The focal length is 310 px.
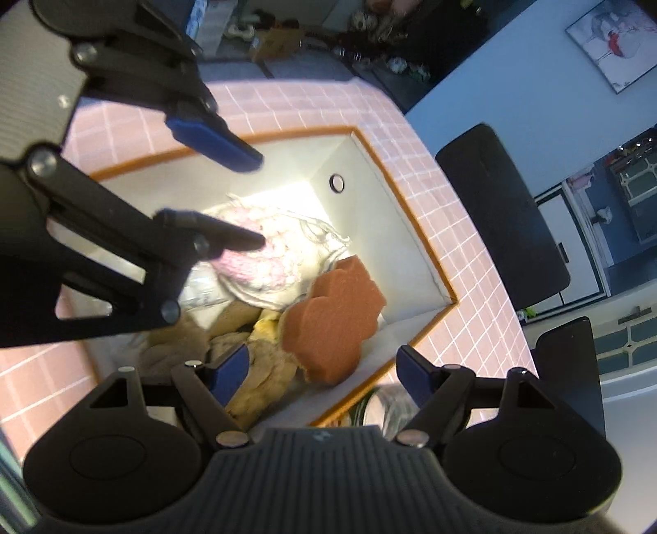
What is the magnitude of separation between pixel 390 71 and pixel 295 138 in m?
2.822

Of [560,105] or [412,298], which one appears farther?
[560,105]

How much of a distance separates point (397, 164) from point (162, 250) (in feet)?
1.602

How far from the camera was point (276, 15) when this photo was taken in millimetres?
1581

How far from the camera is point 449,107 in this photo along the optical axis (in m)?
1.571

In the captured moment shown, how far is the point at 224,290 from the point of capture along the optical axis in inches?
10.11

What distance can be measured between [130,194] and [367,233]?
0.777 ft

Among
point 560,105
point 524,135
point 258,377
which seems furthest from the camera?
point 524,135

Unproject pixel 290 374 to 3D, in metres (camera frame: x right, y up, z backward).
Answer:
(-0.025, -0.078, -0.236)

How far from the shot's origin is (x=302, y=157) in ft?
0.973

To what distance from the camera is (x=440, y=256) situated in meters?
0.464

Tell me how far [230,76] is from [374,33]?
1485 millimetres

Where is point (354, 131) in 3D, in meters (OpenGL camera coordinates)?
(0.032, 0.147, -0.285)

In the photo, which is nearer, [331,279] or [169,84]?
[169,84]

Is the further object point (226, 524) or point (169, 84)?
point (169, 84)

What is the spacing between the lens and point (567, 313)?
56.32 inches

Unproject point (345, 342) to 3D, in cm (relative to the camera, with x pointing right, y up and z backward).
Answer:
(1.9, -5.4, -25.1)

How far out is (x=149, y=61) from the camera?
6.6 centimetres

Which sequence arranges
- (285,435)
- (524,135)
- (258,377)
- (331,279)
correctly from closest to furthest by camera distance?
(285,435) < (258,377) < (331,279) < (524,135)

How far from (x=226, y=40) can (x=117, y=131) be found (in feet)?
5.590

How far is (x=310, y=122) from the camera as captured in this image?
42.1 centimetres

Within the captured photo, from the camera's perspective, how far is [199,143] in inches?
3.93

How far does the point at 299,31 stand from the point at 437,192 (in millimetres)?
1678
